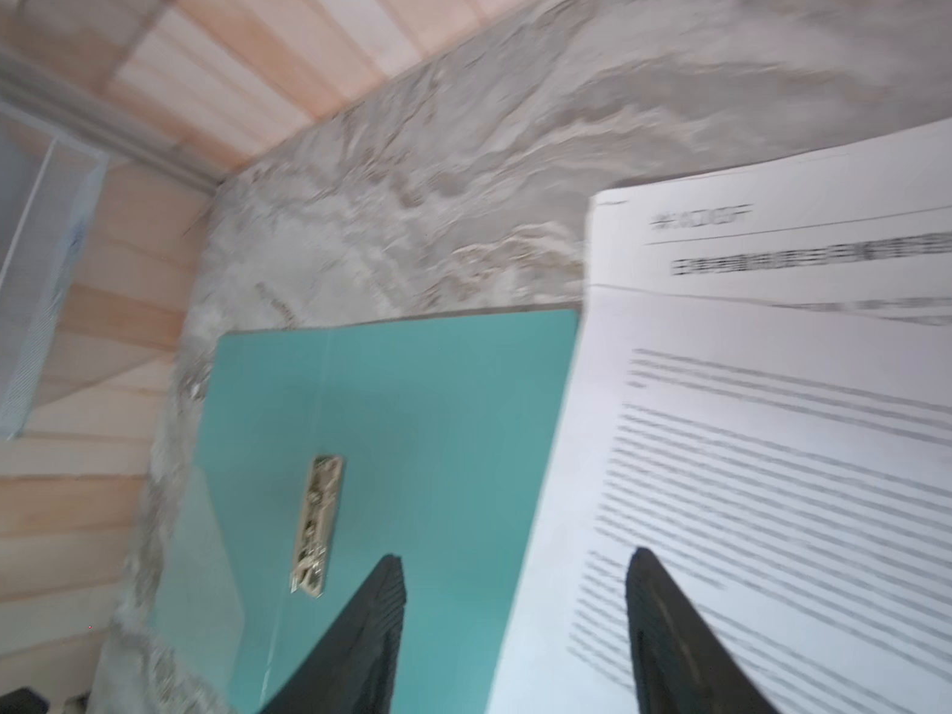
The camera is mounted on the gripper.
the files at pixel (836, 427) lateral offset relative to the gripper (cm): right by 14
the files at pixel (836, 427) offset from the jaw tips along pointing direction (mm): 71
